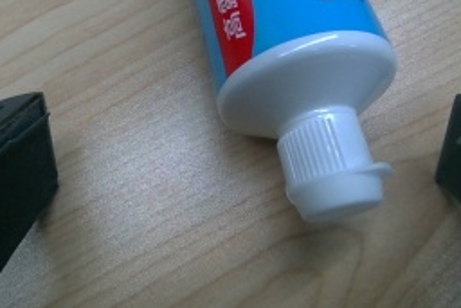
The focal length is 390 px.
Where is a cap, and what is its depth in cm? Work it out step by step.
Position in the image: (334, 175)
Opposite edges: (287, 178), (368, 151)
Span in pixels = sqrt((368 - 287)^2 + (178 - 151)^2) = 85 px
Real span: about 1.5 cm
Distance from the camera = focal length * real span / span in pixels = 390 * 1.5 / 85 = 6.9 cm
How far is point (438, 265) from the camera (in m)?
0.089
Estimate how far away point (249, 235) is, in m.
0.091
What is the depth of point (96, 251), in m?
0.089
